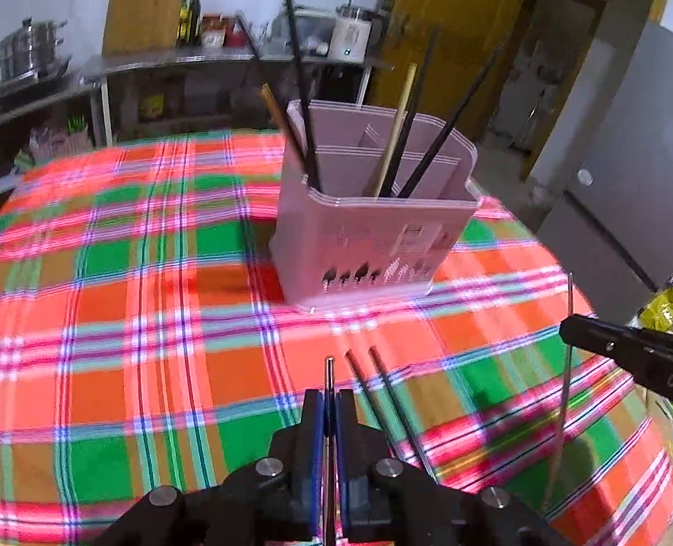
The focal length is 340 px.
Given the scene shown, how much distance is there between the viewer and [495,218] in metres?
0.457

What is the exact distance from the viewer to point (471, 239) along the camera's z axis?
0.407 meters

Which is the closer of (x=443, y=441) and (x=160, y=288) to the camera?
(x=443, y=441)

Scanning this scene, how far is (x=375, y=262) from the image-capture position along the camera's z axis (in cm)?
27.1

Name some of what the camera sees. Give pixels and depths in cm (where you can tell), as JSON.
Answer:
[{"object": "thin metal chopstick", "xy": [330, 376]}, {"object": "grey fridge", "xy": [659, 155]}, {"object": "bright plaid cloth", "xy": [112, 339], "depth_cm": 21.6}, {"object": "pink divided utensil holder", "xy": [375, 233], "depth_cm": 24.3}]

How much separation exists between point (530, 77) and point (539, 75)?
173mm

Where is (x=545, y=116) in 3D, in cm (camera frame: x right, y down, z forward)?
(241.3, -190.0, 315.4)

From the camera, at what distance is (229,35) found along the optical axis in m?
1.160

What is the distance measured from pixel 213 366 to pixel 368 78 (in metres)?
1.533

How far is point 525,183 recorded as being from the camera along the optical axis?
2733mm

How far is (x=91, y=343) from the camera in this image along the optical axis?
20.9 cm

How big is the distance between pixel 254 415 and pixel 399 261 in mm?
165

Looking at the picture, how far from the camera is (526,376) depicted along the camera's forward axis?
277mm

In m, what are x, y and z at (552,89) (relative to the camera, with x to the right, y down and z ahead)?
(2.481, -2.222, 2.994)

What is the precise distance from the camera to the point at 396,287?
0.310 metres

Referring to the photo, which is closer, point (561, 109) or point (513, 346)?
point (513, 346)

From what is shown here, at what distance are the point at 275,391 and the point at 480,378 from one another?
6.77 inches

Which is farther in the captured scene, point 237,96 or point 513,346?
point 237,96
